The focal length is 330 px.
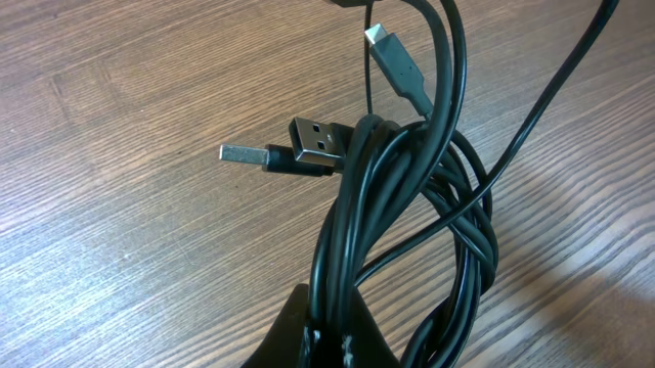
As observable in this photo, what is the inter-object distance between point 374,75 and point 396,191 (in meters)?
0.224

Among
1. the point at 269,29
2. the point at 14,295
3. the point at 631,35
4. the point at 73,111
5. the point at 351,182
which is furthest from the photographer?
the point at 631,35

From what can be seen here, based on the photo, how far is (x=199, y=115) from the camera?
0.261 metres

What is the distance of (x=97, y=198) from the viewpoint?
238mm

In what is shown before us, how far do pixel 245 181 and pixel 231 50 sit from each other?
112 mm

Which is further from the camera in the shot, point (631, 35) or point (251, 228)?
point (631, 35)

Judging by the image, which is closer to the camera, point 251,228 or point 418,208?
point 251,228

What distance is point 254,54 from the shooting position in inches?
10.92

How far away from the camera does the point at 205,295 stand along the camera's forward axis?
0.780ft

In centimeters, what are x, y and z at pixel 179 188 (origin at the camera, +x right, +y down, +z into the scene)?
(-11.2, 0.3, 24.8)

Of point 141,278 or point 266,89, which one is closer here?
point 141,278

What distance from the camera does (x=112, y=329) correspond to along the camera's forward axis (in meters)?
0.224

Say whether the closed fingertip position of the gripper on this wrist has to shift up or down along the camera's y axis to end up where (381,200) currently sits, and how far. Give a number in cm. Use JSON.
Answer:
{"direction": "up", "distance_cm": 2.9}

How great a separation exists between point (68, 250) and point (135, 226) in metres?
0.046

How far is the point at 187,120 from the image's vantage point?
0.849ft

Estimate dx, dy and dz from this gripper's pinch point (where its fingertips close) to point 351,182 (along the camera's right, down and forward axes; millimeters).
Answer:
(7, -34, -8)

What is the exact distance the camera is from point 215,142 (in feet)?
0.849

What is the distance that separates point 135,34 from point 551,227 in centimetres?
38.9

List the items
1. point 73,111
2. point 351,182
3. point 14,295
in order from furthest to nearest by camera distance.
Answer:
1. point 73,111
2. point 14,295
3. point 351,182

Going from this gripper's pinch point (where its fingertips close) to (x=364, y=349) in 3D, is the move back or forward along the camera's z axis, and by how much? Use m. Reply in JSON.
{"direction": "back", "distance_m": 0.035}

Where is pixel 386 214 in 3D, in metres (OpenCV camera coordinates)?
(0.016, 0.008, 0.091)

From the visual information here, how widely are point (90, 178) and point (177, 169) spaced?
0.061 meters

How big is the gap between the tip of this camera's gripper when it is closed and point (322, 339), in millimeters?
16

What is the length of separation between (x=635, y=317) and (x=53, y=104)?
51.0cm

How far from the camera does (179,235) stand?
0.243 m

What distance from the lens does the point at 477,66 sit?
311mm

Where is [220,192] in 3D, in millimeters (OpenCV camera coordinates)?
(-82, 6, 253)
